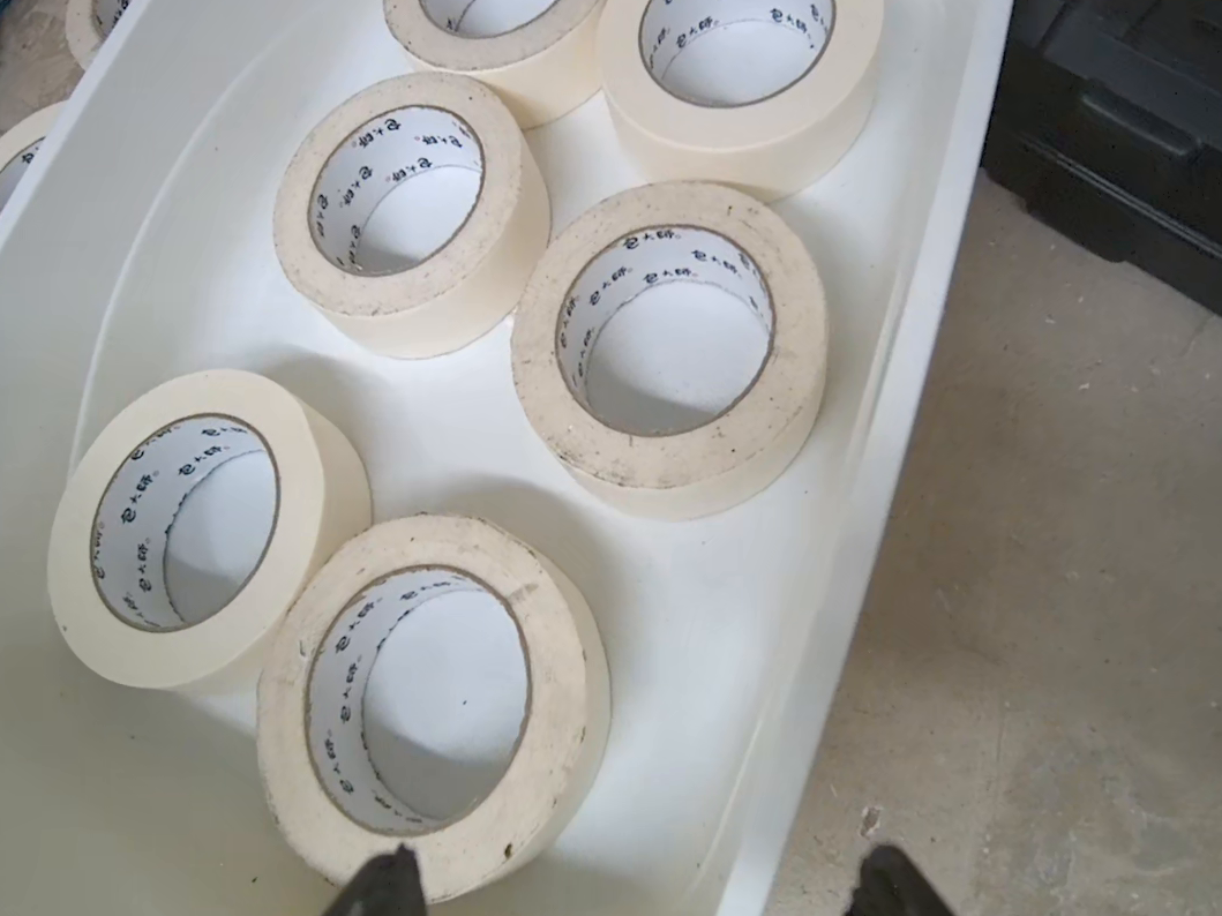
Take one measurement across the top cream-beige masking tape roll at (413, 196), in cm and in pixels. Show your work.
Actual size ≈ 10.9 cm
Edges: (321, 311), (512, 119)
Size in pixels = √((512 - 321)² + (311 - 119)²) = 271 px
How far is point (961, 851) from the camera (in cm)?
24.7
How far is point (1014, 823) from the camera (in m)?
0.247
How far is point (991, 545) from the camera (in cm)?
27.4
